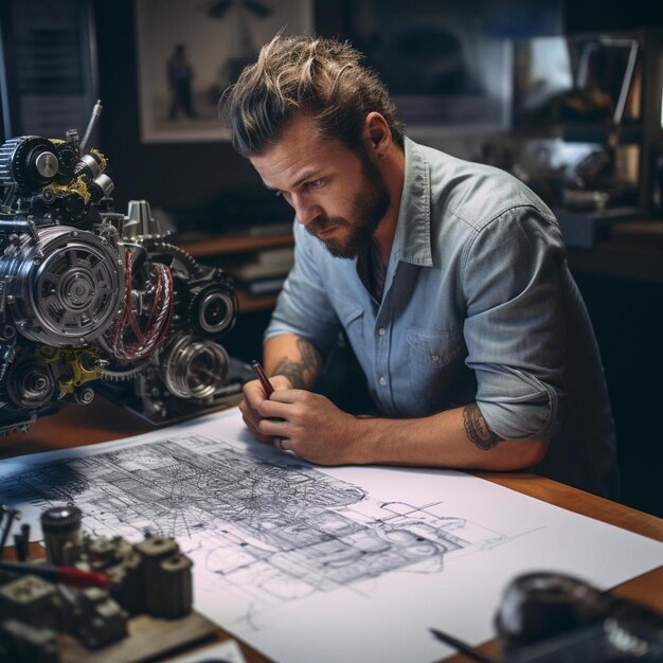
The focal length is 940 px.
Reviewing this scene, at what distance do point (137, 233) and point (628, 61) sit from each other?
2313mm

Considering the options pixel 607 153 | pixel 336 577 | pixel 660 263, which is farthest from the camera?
pixel 607 153

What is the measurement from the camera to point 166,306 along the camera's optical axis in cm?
170

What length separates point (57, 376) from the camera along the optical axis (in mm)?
1544

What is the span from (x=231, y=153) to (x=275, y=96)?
80.8 inches

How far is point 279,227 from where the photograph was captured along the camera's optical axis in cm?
334

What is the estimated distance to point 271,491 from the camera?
57.9 inches

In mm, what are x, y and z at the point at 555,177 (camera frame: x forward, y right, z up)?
(3721, 885, 609)

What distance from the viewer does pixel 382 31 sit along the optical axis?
3.82 m

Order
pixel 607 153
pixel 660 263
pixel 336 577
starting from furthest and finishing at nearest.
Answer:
1. pixel 607 153
2. pixel 660 263
3. pixel 336 577

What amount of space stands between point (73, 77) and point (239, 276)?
33.6 inches

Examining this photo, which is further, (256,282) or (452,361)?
(256,282)

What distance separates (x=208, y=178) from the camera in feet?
11.7

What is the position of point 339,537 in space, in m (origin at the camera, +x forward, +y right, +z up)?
(1.30, 0.01, -0.28)

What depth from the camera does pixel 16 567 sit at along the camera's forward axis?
1.06 m

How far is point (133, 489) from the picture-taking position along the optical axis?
4.90 ft

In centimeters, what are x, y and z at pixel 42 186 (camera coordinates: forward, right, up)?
(148, -45, 23)

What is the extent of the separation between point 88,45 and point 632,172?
2.01m

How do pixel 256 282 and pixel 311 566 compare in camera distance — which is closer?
pixel 311 566

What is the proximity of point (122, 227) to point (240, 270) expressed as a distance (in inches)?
59.8

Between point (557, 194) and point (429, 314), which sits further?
point (557, 194)

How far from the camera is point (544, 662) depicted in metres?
0.73

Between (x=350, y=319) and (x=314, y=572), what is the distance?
82 cm
